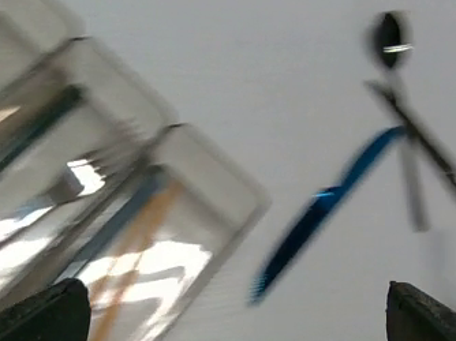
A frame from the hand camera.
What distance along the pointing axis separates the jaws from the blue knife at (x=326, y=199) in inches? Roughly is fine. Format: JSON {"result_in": 8}
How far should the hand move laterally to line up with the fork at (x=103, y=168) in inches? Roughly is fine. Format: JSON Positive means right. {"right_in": -4}
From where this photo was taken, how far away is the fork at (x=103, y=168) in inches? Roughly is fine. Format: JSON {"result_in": 15}
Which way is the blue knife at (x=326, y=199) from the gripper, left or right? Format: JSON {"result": "right"}
